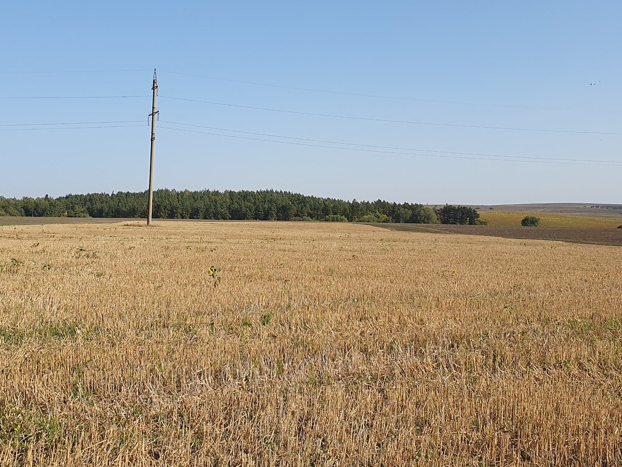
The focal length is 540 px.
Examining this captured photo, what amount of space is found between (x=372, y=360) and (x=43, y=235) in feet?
119

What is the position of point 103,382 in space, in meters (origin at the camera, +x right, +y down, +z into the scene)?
(-2.71, 1.94, 7.02)

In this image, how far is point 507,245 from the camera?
45223 mm

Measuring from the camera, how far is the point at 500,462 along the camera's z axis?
5.06m

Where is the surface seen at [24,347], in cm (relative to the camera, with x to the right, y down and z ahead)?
(-442, 176, 832)

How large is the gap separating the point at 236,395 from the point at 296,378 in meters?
1.05

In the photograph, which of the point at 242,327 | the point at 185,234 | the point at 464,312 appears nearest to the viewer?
the point at 242,327

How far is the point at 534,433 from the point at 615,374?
3108 mm

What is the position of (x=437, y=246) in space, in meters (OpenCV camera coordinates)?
(9.33, 1.01, 40.12)

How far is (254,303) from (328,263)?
10444 millimetres

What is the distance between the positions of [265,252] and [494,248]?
64.4 feet

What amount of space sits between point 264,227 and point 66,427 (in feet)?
216

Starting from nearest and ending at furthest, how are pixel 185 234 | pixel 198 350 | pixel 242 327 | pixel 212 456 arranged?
1. pixel 212 456
2. pixel 198 350
3. pixel 242 327
4. pixel 185 234

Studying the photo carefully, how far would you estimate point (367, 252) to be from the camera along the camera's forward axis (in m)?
31.2

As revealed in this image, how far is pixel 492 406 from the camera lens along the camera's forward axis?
642 centimetres

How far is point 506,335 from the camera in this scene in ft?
34.6

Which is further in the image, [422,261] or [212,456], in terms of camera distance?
[422,261]

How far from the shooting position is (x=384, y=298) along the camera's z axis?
1440cm

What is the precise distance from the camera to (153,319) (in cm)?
1091

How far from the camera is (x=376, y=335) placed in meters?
10.1

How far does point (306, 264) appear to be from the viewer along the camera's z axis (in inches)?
883

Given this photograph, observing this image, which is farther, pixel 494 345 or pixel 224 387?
pixel 494 345
